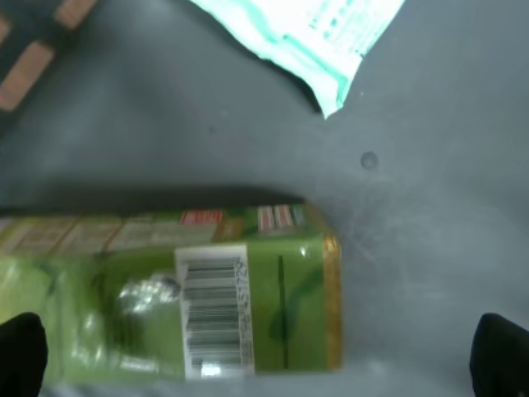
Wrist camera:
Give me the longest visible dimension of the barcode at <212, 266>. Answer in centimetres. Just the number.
3.7
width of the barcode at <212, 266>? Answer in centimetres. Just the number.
1.9
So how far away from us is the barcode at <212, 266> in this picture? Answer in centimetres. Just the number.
11.3
